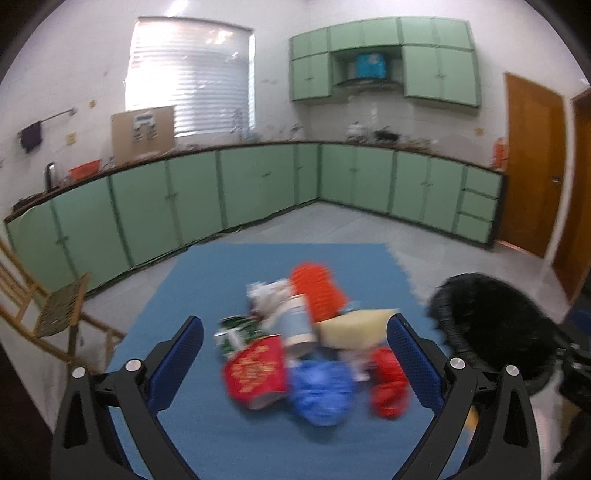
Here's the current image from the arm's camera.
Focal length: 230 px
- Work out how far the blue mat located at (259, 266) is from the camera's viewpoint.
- I'd estimate 20.7in.
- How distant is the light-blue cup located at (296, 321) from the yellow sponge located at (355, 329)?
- Around 3.2in, point to point.
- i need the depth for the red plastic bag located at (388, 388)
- Depth: 8.7in.
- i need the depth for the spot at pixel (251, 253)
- 22.7in.
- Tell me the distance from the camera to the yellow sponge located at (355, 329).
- Approximately 10.3in.
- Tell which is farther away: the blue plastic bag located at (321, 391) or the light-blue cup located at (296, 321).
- The light-blue cup, it's more distant.
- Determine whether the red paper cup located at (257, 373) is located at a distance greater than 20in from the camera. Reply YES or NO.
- NO
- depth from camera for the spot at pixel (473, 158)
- It's about 68.3in away.
